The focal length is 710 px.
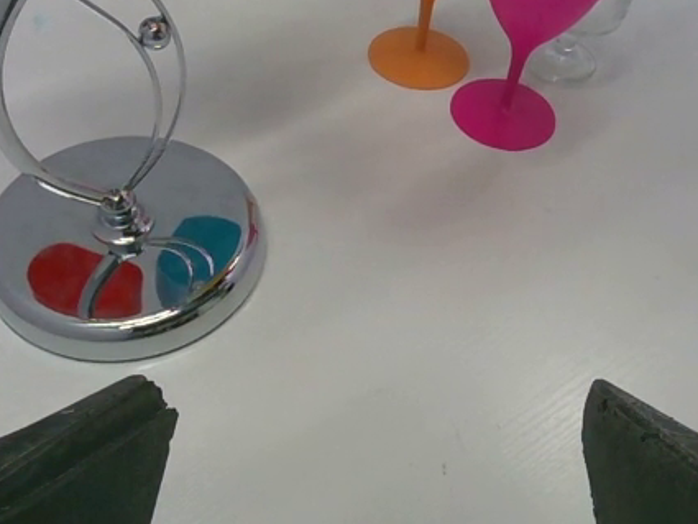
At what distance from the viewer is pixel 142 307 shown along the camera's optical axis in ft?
1.186

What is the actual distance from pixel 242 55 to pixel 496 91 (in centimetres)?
18.3

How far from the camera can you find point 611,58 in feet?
1.812

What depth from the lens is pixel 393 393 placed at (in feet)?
1.172

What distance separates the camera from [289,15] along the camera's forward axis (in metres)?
0.555

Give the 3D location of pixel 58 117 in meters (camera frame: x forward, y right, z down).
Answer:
(0.468, -0.183, -0.091)

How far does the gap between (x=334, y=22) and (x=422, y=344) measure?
11.49 inches

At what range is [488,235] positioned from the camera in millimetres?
428

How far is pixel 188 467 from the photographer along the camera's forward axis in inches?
12.90

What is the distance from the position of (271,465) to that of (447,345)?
0.112 meters

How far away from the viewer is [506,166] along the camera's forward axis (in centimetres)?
46.7

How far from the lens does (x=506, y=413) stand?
13.95 inches

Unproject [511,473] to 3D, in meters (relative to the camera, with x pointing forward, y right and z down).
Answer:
(0.334, 0.079, 0.102)

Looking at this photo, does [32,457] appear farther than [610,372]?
No

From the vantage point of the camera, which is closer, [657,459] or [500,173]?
[657,459]

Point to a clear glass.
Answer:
[608, 5]

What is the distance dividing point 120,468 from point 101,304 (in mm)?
251

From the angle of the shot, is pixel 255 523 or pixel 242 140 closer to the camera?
pixel 255 523
